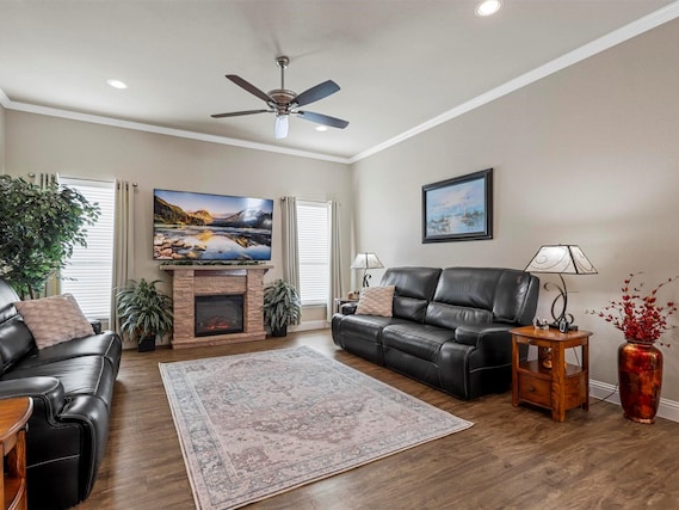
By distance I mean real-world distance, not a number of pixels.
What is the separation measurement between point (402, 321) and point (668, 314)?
2358 mm

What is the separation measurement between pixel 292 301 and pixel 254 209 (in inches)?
64.6

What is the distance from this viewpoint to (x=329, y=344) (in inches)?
205

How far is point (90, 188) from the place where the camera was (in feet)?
15.7

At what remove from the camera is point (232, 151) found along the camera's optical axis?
576cm

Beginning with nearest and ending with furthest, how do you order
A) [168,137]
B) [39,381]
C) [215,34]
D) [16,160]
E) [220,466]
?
[39,381] → [220,466] → [215,34] → [16,160] → [168,137]

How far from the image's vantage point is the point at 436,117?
489 cm

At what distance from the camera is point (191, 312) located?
16.7ft

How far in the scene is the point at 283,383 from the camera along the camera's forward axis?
350cm

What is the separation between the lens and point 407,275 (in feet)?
16.0

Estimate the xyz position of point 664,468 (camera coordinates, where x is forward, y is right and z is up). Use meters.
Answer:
(2.13, 1.90, -1.25)

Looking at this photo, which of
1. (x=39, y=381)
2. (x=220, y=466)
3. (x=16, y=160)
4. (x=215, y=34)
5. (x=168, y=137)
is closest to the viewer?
(x=39, y=381)

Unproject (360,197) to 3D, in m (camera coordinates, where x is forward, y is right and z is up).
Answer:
(6.66, 0.39, 1.07)

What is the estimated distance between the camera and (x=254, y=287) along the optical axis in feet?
18.4

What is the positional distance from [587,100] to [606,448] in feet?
9.55

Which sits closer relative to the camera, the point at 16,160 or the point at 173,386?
the point at 173,386

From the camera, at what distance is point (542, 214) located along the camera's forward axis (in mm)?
3741

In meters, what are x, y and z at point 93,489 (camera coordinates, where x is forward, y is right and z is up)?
(1.87, -1.32, -1.26)

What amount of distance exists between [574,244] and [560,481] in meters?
2.22

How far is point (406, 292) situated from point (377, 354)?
1043mm

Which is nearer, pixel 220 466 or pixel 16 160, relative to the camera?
pixel 220 466

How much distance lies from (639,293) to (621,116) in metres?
1.51
